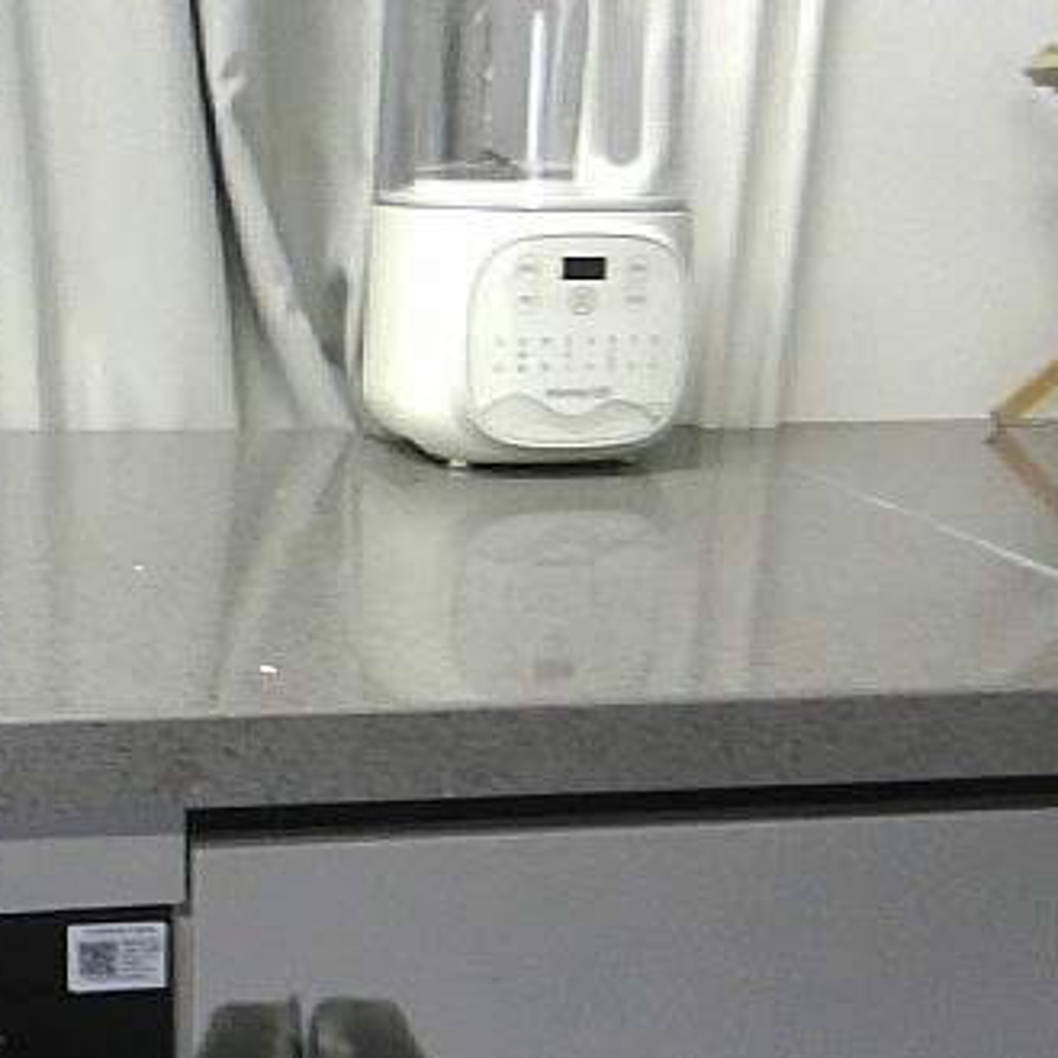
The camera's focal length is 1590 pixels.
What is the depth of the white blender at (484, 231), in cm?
103.0
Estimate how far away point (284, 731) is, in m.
0.61
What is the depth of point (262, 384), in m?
1.21
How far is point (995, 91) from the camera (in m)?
1.21
